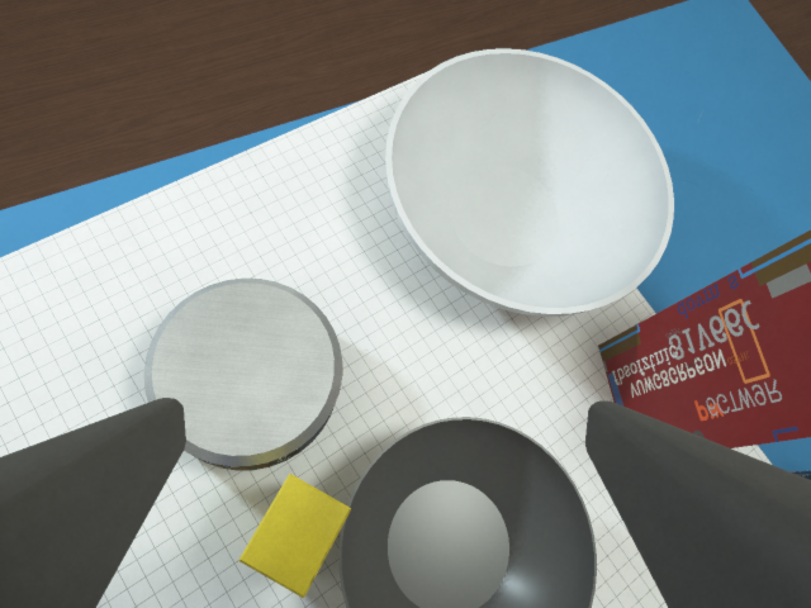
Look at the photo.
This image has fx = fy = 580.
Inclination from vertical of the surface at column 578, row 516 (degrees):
14°
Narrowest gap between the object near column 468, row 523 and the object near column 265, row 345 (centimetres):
2.8 cm
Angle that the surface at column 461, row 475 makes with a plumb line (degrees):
47°
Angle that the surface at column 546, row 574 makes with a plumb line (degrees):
38°
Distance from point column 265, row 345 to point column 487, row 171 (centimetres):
17.3 cm
